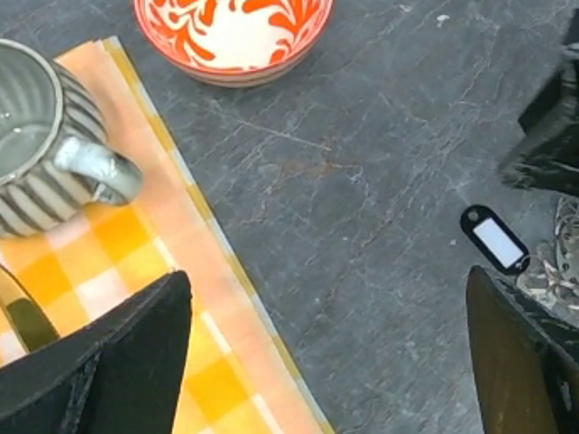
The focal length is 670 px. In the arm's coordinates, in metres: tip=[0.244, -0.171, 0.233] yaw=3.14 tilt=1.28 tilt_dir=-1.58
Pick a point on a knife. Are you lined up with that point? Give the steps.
Knife: at (31, 325)
Going straight down, the gripper lands at: (329, 396)
Gap right in the picture ≈ -0.162 m
Gap up in the picture ≈ 0.038 m
Picture right, in the arm's axes = (cos(yaw), sin(yaw)) = (cos(3.14), sin(3.14)) = (-1.000, 0.002)
Picture up, in the arm's axes = (-sin(yaw), cos(yaw)) = (-0.002, -1.000)
Move = gap right * picture right + gap up * picture up = -0.162 * (-1.000, 0.002) + 0.038 * (-0.002, -1.000) = (0.162, -0.038) m
Goal = tip + move = (0.244, -0.171) + (0.162, -0.038) = (0.406, -0.209) m
Distance to move = sqrt(0.162^2 + (-0.038)^2) = 0.166 m
Lined up (within 0.02 m)? 0.166 >= 0.02, so no
